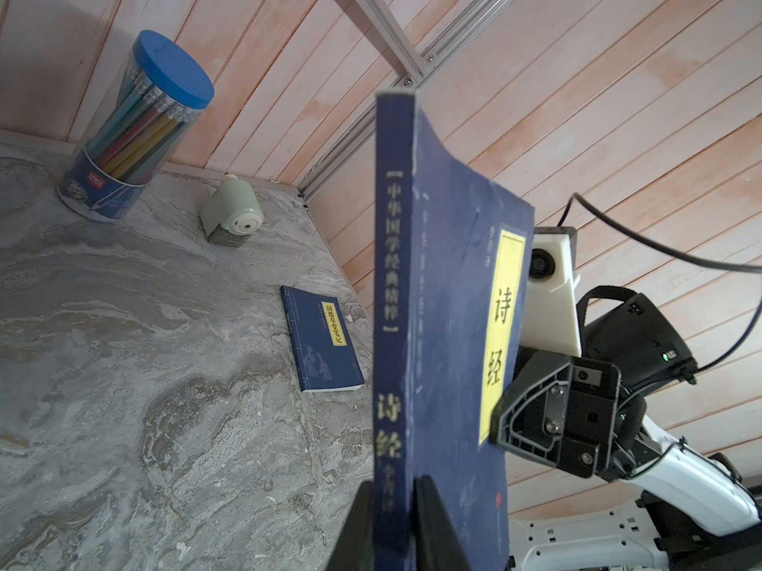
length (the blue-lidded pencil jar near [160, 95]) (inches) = 8.1
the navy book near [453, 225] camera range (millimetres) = 102
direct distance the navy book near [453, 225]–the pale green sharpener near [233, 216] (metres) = 0.462
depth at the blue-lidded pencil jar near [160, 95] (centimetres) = 30.5
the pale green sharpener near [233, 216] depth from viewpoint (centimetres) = 47.7
